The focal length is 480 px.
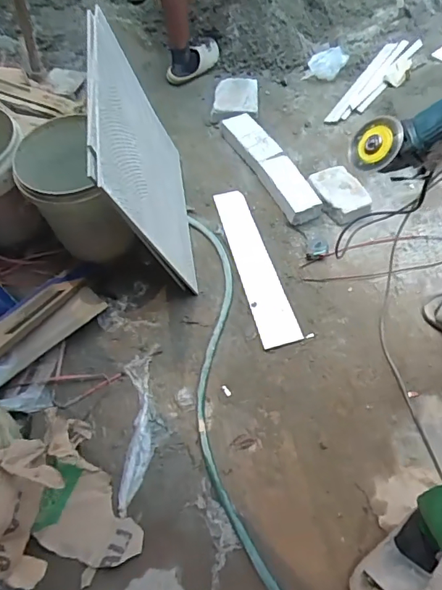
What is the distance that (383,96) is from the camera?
6.588 ft

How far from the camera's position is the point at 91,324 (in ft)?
4.875

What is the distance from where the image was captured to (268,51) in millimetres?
2116

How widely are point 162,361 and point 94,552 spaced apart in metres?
0.489

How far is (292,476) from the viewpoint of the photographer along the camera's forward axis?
1.229 meters

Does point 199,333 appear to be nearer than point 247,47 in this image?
Yes

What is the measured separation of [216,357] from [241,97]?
109.9cm

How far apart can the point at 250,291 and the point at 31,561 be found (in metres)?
0.872

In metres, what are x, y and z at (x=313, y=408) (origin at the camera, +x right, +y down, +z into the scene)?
(0.262, 0.304, 1.325)

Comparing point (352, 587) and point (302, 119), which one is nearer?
point (352, 587)

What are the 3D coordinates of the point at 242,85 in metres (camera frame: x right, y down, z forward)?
(0.101, -0.870, 1.952)

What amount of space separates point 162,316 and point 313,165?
0.819m

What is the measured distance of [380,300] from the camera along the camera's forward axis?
4.848ft

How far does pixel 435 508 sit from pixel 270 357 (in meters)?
0.577

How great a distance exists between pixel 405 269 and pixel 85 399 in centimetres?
105.7

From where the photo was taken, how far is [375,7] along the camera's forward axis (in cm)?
241.1

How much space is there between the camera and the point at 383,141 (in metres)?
0.724

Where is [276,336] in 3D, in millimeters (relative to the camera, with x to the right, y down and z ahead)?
(174, 116, 1434)

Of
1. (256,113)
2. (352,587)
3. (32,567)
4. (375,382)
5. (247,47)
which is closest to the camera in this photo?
(32,567)

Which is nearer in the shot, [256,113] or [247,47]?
[256,113]

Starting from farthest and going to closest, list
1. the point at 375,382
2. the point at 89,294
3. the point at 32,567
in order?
1. the point at 89,294
2. the point at 375,382
3. the point at 32,567

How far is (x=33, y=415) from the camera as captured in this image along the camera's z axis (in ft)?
4.439

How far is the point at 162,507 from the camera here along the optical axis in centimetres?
122.7
